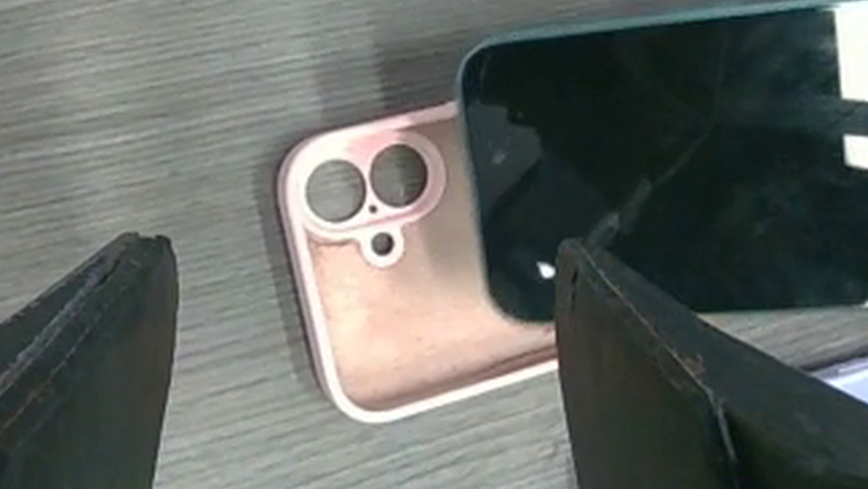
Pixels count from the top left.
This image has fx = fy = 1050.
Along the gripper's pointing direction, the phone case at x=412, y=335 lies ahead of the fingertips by 0.06 m.
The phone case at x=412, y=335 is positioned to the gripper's right.
